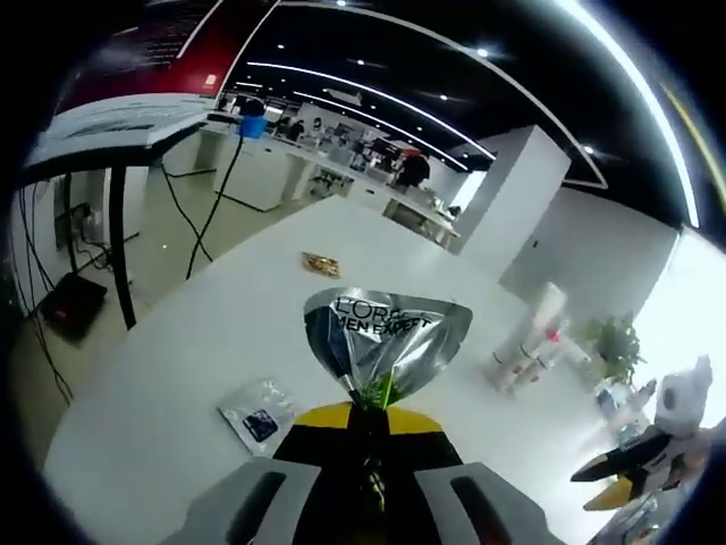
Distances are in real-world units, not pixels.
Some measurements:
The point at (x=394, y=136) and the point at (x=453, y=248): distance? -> Approx. 4.0 metres.
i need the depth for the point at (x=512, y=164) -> Approx. 2.1 metres.
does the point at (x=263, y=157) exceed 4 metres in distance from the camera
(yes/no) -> No.
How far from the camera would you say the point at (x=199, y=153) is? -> Approx. 2.3 metres.
